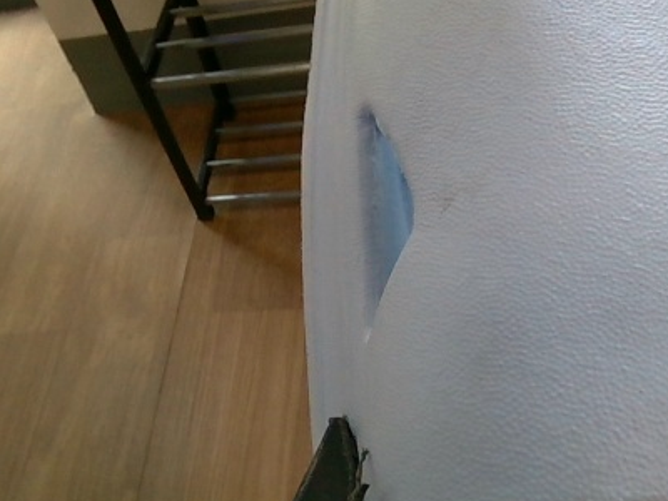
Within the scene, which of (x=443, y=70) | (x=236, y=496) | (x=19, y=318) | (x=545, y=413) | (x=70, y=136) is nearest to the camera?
(x=545, y=413)

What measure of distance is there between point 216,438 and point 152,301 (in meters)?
0.19

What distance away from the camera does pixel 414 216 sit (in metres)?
0.08

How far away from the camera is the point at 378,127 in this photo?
0.09 m

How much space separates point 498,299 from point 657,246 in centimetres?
1.6

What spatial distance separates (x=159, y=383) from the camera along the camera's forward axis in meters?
0.67

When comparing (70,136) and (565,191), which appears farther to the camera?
(70,136)

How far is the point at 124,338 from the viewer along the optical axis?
0.71 metres

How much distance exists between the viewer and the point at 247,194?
815mm

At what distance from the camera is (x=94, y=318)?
73.9 cm

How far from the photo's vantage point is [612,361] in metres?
0.06

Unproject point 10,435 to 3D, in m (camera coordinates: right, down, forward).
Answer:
(-0.331, 0.189, 0.660)

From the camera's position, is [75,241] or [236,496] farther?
[75,241]

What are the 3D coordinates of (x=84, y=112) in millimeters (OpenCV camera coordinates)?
(-374, -206, 1000)

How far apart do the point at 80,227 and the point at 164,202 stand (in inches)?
4.35

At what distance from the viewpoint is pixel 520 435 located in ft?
0.20

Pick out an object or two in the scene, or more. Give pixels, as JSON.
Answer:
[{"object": "rack", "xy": [202, 67]}]
